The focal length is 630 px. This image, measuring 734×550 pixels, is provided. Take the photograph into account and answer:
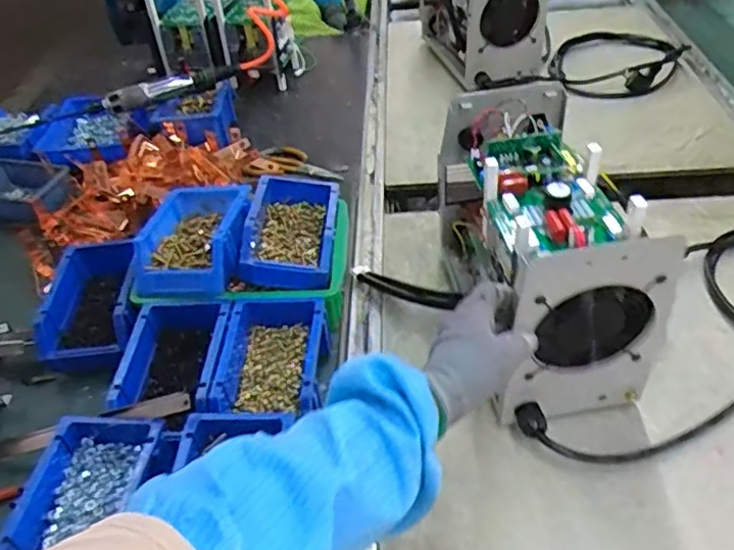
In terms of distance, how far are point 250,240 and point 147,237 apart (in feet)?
0.397

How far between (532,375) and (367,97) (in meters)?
0.766

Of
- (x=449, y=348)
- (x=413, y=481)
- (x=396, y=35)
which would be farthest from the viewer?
(x=396, y=35)

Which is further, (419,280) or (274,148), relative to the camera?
(274,148)

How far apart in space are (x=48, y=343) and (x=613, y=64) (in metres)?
1.127

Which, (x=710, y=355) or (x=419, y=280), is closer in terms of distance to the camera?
(x=710, y=355)

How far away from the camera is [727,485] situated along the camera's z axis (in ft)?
1.955

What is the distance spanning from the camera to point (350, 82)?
3.999ft

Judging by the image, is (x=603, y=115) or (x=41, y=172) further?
(x=603, y=115)

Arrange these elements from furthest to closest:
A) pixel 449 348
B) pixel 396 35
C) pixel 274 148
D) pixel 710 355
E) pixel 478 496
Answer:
pixel 396 35 → pixel 274 148 → pixel 710 355 → pixel 478 496 → pixel 449 348

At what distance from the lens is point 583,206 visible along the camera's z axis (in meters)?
0.609

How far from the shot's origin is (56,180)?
1002 mm

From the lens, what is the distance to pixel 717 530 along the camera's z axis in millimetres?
568

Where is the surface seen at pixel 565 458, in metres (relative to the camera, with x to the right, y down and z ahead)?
(0.196, 0.181, 0.628)

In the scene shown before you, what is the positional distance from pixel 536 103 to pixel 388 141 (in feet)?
1.370

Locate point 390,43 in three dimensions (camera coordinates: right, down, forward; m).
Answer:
(0.054, -0.532, 1.434)

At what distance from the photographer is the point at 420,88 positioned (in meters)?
1.292

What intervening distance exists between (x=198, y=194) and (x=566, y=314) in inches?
18.79

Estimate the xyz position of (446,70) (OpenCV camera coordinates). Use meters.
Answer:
(0.164, -0.421, 1.287)

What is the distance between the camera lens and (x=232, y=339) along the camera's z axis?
0.687 metres

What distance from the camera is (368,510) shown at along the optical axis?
38.8 centimetres

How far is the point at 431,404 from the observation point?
0.431 meters

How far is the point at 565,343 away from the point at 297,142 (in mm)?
723
